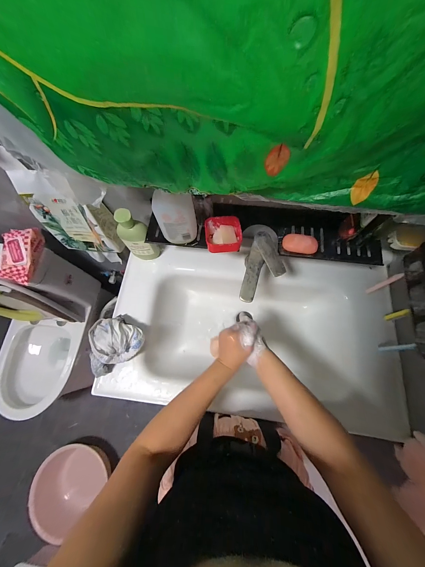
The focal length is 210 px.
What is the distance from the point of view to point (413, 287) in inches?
16.36

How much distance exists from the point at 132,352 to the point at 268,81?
59.7 cm

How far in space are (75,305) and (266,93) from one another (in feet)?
3.562

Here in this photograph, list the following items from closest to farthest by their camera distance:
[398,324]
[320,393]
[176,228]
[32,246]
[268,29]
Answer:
[268,29] → [176,228] → [398,324] → [320,393] → [32,246]

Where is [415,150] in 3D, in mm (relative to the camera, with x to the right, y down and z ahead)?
(203, -134, 213)

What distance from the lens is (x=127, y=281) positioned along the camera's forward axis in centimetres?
68.5

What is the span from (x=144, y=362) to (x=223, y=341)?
11.49 inches

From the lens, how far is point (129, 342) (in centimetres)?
56.5

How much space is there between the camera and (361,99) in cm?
15.6

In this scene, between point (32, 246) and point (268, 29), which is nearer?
point (268, 29)

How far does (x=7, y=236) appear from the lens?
0.715 meters

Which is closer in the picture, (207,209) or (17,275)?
(207,209)

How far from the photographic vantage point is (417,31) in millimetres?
122

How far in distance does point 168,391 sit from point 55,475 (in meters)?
1.115

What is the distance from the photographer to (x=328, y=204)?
299 millimetres

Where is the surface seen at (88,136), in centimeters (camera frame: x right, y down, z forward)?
(-11.2, -13.3, 19.2)

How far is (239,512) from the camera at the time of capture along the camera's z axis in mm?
310

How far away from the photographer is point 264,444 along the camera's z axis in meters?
0.425

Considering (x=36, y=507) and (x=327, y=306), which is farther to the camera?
(x=36, y=507)

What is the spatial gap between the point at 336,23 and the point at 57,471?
1.738 m

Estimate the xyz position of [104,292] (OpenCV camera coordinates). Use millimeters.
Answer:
(-566, 45, 1119)

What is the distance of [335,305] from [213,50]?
0.692m

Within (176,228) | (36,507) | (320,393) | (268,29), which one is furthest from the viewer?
(36,507)
